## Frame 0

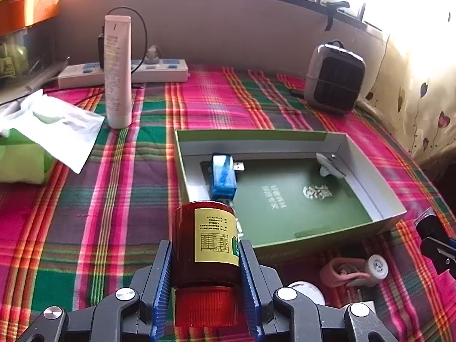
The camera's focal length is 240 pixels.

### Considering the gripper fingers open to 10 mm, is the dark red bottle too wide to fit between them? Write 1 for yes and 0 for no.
1

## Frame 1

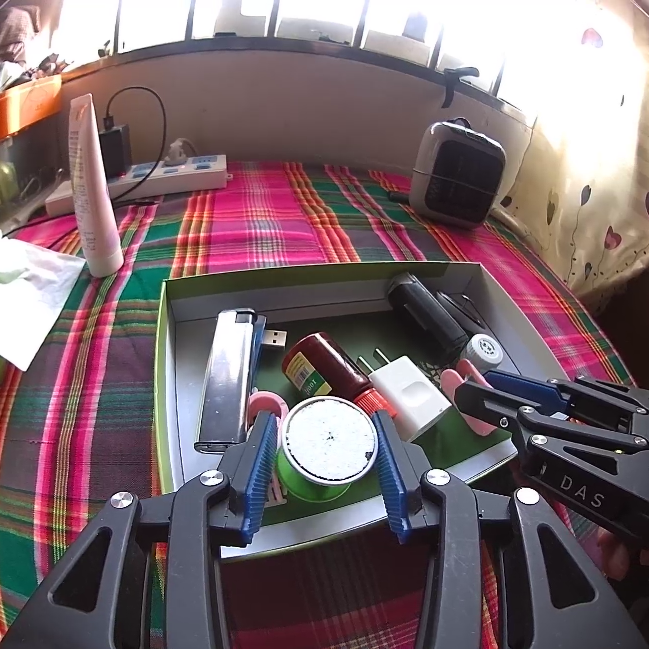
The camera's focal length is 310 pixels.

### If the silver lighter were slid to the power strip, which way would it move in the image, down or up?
up

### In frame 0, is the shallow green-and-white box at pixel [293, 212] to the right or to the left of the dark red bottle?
right

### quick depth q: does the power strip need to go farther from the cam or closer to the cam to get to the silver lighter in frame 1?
closer

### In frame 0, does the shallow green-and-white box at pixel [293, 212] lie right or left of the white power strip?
right

